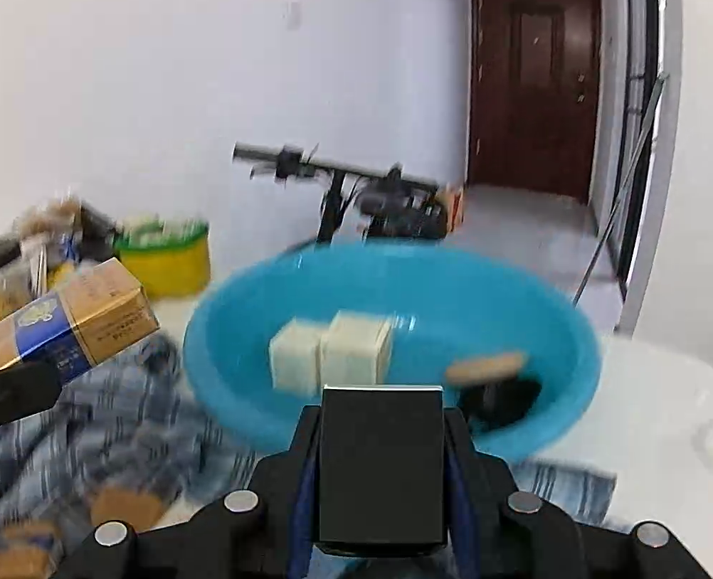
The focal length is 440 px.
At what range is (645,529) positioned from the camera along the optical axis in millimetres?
58

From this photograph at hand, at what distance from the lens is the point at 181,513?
0.26 m

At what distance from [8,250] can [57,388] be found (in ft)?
1.29

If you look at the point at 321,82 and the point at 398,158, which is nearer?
the point at 321,82

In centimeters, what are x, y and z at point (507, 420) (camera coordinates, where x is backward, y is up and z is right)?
(-32.7, -10.5, 12.2)

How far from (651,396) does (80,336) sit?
1.611 ft

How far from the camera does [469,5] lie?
128.97 inches

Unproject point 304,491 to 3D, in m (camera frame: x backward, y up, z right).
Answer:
(-0.082, -0.041, -0.011)

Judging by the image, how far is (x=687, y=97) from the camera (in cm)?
100.0

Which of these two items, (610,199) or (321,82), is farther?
(610,199)

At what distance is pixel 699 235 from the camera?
1.16m

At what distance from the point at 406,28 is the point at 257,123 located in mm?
1403

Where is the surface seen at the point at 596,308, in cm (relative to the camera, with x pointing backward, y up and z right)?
(-201.1, -8.8, 123.3)

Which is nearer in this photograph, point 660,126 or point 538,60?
point 660,126

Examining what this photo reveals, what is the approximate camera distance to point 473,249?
2.74 metres

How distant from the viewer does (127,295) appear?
14.9 cm

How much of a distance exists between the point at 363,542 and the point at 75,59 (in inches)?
37.31

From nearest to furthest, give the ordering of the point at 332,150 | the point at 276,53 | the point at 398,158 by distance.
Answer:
the point at 276,53
the point at 332,150
the point at 398,158

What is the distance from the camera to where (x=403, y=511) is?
3.35 inches

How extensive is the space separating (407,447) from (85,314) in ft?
0.41

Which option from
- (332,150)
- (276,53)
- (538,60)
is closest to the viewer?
(276,53)

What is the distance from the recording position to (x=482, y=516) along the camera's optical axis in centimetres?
7.1

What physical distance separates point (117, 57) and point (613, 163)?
3155 mm
